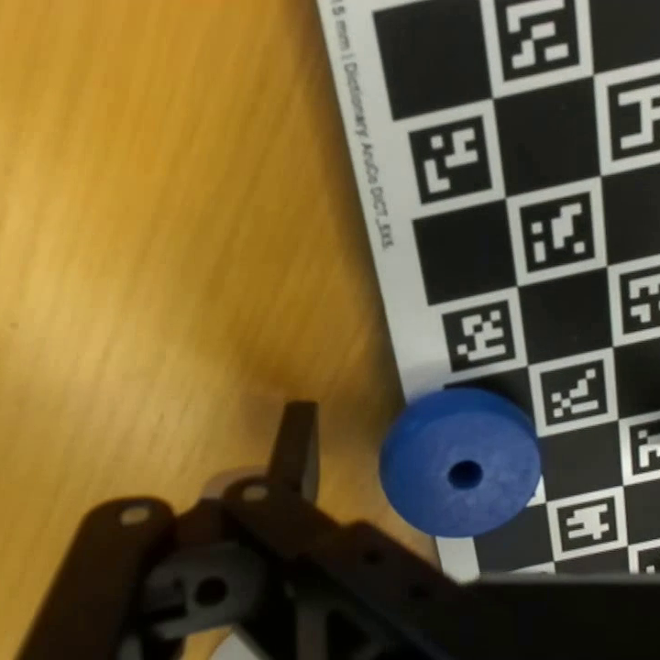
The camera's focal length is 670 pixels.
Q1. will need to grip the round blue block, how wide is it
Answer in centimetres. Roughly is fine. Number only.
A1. 4

